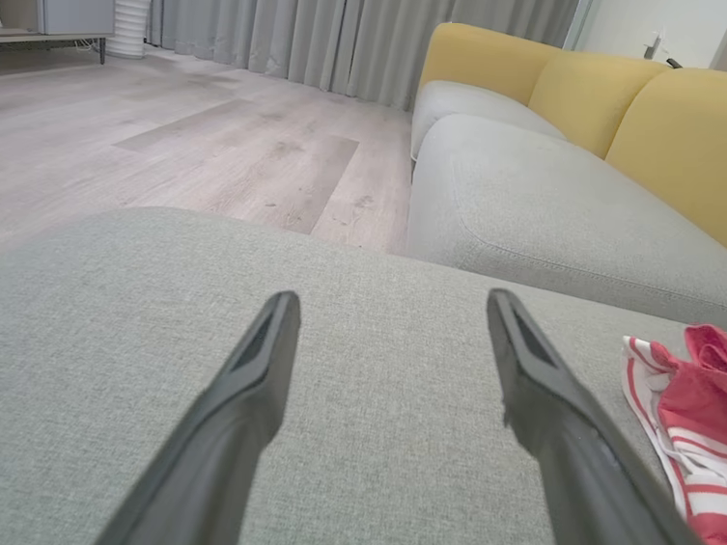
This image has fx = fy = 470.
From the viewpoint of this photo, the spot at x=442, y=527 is 19 cm away.
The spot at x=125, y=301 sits 29 cm from the camera.
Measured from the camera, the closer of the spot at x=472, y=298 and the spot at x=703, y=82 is the spot at x=472, y=298.
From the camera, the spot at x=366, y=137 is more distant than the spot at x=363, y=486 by 225 cm.
